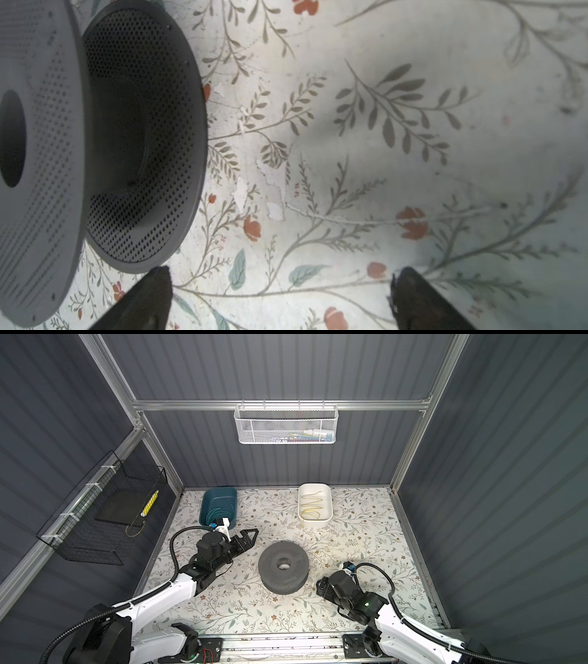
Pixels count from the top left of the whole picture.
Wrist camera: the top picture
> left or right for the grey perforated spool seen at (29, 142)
left
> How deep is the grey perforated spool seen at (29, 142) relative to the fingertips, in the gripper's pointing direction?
about 6.5 cm
